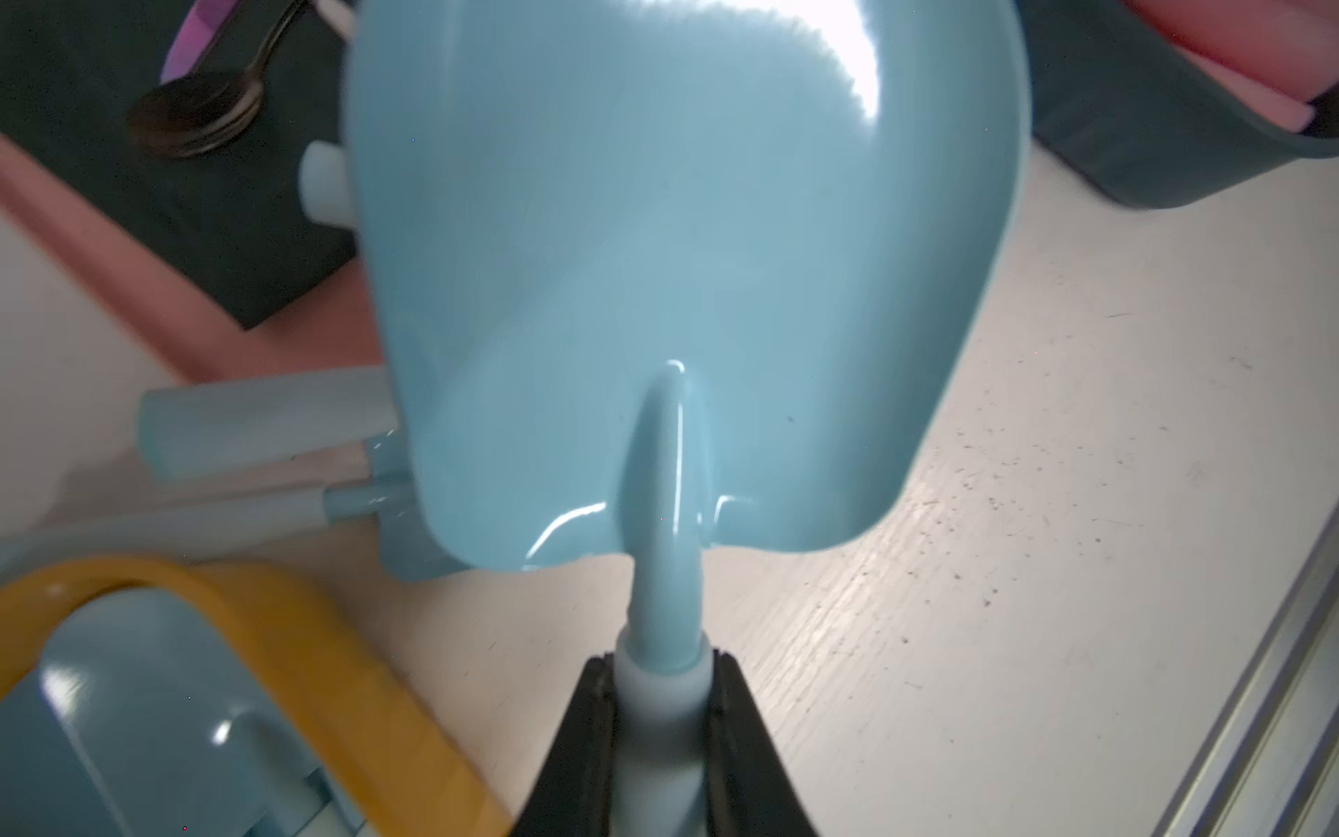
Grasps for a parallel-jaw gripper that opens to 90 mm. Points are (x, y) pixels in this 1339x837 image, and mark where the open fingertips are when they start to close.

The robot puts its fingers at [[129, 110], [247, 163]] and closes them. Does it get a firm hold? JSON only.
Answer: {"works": true}

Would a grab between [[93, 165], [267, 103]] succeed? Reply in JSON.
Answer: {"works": false, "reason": "slips"}

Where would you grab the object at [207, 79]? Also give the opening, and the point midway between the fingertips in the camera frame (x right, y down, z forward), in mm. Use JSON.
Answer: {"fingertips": [[147, 86], [255, 155]], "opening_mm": 55, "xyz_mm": [-203, -119, 207]}

